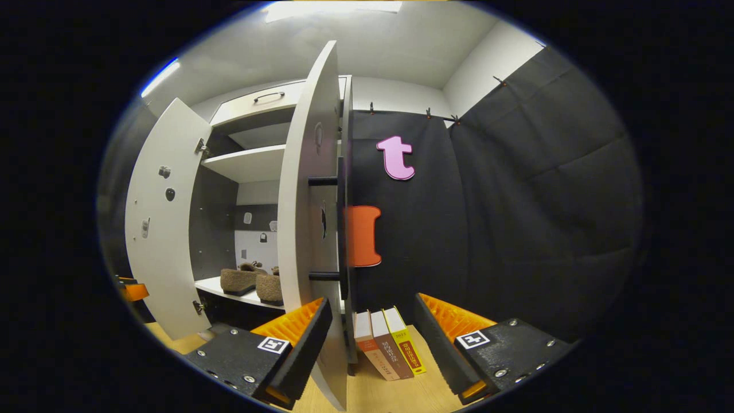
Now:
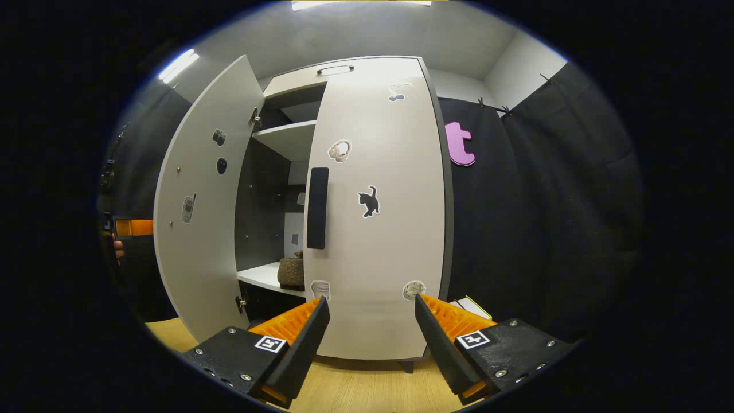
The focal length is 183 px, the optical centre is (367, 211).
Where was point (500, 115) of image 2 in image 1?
[448, 124]
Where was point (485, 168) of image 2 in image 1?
[425, 180]
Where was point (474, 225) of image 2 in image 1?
[414, 238]
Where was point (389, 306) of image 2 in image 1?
hidden
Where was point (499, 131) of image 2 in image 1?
[444, 141]
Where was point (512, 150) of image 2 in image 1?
[459, 160]
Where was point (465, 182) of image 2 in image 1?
[403, 196]
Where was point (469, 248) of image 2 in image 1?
[411, 262]
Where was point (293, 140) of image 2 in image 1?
[232, 165]
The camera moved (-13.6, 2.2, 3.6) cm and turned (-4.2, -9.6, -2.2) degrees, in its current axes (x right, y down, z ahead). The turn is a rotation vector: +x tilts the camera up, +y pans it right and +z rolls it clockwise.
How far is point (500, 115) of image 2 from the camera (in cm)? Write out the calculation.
In image 1: (448, 124)
Lens distortion: too large to triangulate
Depth ≈ 70.5 cm
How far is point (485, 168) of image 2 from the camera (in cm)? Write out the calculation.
In image 1: (425, 180)
Lens distortion: too large to triangulate
Depth ≈ 70.6 cm
